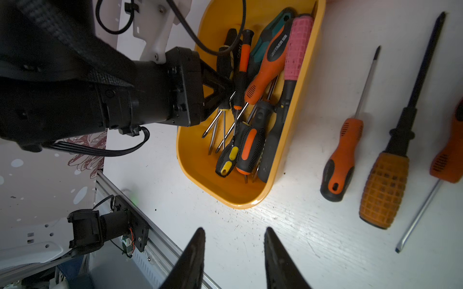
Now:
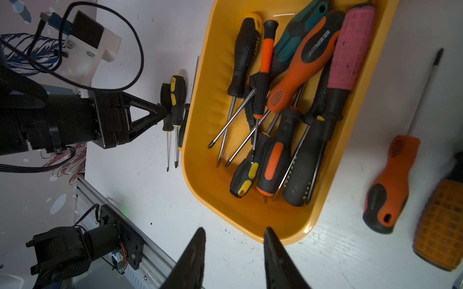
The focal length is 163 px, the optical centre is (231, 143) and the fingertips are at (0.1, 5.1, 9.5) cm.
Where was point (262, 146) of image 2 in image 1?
[242, 132]
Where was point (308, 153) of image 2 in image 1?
[273, 135]
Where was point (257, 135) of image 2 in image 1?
[238, 123]
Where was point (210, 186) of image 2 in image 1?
[200, 169]
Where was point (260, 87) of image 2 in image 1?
[239, 84]
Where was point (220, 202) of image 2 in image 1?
[208, 181]
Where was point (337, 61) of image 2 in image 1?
[286, 58]
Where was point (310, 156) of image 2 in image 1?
[275, 138]
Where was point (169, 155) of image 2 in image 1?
[172, 148]
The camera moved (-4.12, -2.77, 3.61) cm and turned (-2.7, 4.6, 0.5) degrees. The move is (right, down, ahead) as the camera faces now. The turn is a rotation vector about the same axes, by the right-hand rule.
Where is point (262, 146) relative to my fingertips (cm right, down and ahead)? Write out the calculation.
In image 1: (242, 132)
Lens distortion: small
Corrected for the turn = (242, 132) rotated by (2.7, -4.6, -0.5) degrees = (229, 124)
Disparity in x = 229 - 262 = -33 px
Pixels from centre = 229 - 231 = -2 px
Depth = (focal length * move right - pixels from centre * move ahead) / disparity = (163 * (-4.12) - (-2) * 3.61) / (-33) = (-671.56 - (-7.22)) / (-33) = -664.34 / (-33) = 20.1 cm
Right of the camera = (x - centre x) * depth / focal length = (262 - 231) * 20.1 / 163 = 3.8 cm
Down from the camera = (y - centre y) * depth / focal length = (146 - 143) * 20.1 / 163 = 0.4 cm
Offset = (right, down, depth) - fingertips = (3.8, 0.4, 20.1) - (0.1, 5.1, 9.5) = (3.7, -4.7, 10.6) cm
Between the fingers? no
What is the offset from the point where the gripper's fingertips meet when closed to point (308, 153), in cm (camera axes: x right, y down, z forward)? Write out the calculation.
In image 1: (273, 135)
Lens distortion: small
Corrected for the turn = (273, 135) rotated by (2.7, -4.6, -0.5) degrees = (259, 127)
Disparity in x = 259 - 308 = -49 px
Pixels from centre = 259 - 231 = 28 px
Depth = (focal length * move right - pixels from centre * move ahead) / disparity = (163 * (-4.12) - 28 * 3.61) / (-49) = (-671.56 - 101.08) / (-49) = -772.64 / (-49) = 15.8 cm
Right of the camera = (x - centre x) * depth / focal length = (308 - 231) * 15.8 / 163 = 7.5 cm
Down from the camera = (y - centre y) * depth / focal length = (153 - 143) * 15.8 / 163 = 1.0 cm
Offset = (right, down, depth) - fingertips = (7.5, 1.0, 15.8) - (0.1, 5.1, 9.5) = (7.4, -4.1, 6.3) cm
Between the fingers? no
